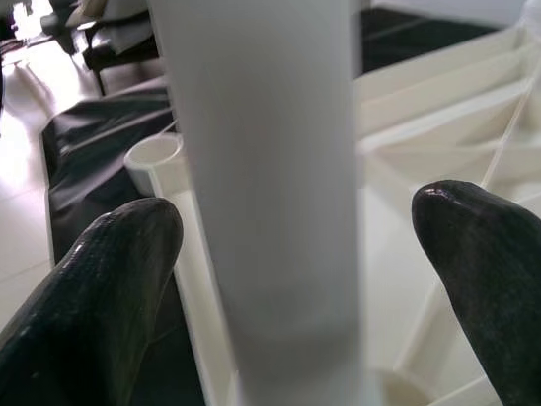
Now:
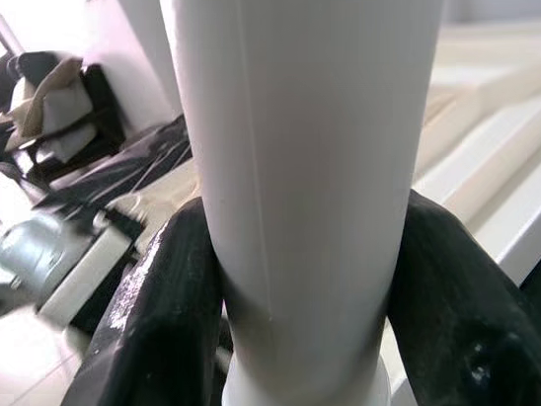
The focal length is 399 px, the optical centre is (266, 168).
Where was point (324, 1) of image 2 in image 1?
out of view
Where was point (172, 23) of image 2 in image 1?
moved
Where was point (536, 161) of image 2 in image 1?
out of view
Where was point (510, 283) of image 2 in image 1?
on the gripper
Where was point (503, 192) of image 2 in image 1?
out of view
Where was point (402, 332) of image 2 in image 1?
on the gripper
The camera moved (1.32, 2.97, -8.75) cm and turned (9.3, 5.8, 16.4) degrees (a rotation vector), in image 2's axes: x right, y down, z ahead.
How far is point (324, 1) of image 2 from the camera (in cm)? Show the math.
Match in image 1: out of view, so can't triangulate
Depth: about 5.1 cm
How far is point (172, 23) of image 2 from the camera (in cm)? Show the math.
Match in image 1: it moved, so can't triangulate
Depth: about 5.6 cm
